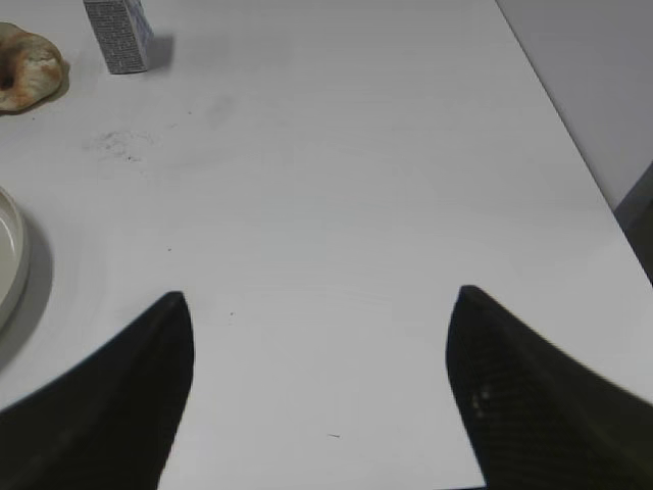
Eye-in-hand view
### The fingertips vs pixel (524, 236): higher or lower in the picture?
lower

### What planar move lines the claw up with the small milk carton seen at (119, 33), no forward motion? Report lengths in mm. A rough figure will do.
left: 181, up: 43

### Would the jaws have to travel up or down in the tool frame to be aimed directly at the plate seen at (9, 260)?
down

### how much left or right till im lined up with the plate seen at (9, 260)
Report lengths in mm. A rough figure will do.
left: 223

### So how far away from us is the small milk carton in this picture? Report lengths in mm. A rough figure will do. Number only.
468

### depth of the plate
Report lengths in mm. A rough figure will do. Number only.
365

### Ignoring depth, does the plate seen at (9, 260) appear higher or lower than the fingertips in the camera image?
higher

